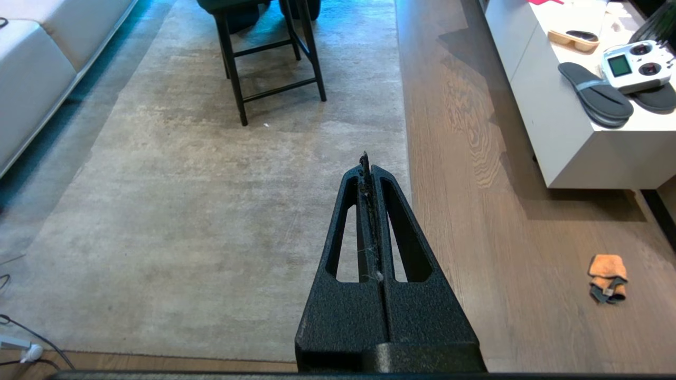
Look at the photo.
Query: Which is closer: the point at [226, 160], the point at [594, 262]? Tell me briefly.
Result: Looks like the point at [594, 262].
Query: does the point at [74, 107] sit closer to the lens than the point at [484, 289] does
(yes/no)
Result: no
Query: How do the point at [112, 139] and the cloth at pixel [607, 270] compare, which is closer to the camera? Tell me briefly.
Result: The cloth at pixel [607, 270] is nearer.
